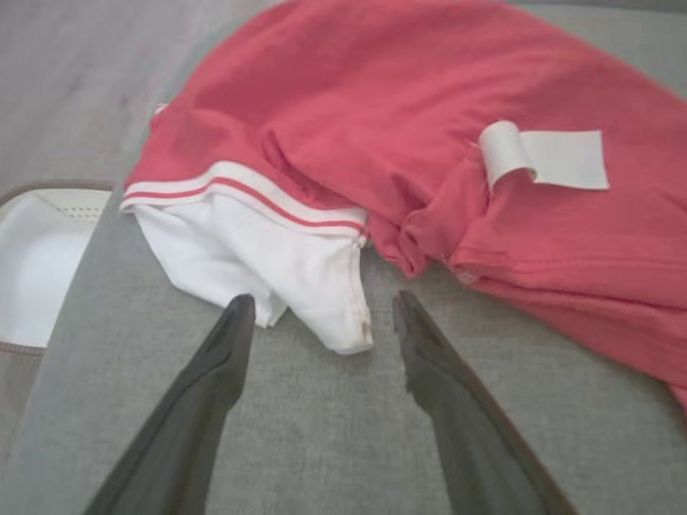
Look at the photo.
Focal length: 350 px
<question>Range to pixel (119, 114), in cm?</question>
<answer>I'd say 78.7 cm.</answer>
<question>How far is pixel (284, 54) from where the picture was taken, in cm?</question>
<answer>About 17.6 cm from the camera.</answer>
<question>I need to know if pixel (23, 376) is closer than 72 cm to the camera. (Y/N)</question>
<answer>Y</answer>
